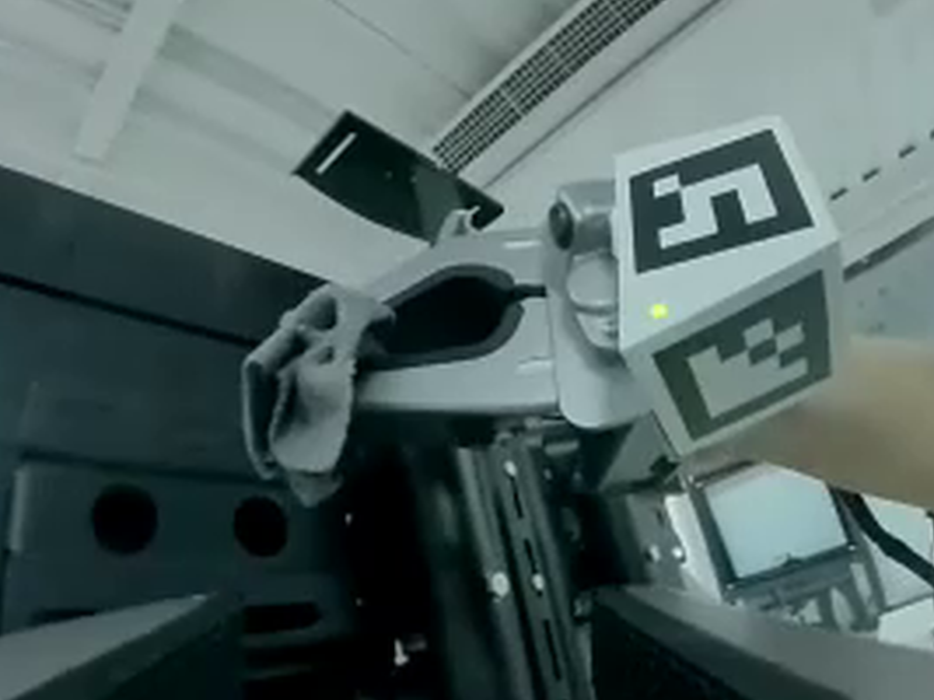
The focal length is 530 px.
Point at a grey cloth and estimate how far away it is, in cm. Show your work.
Position in the image: (302, 376)
Edge pixels: (278, 474), (333, 286)
Apparent size = sqrt((333 - 278)**2 + (474 - 286)**2) = 196 px
Real size ~ 7.2 cm
Distance from the camera = focal length * real size / apparent size = 530 * 7.2 / 196 = 19.5 cm
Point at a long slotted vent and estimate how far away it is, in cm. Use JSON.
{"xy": [550, 64], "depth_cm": 140.5}
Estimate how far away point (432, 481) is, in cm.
29.7
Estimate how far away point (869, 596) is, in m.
2.622
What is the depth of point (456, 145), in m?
1.631
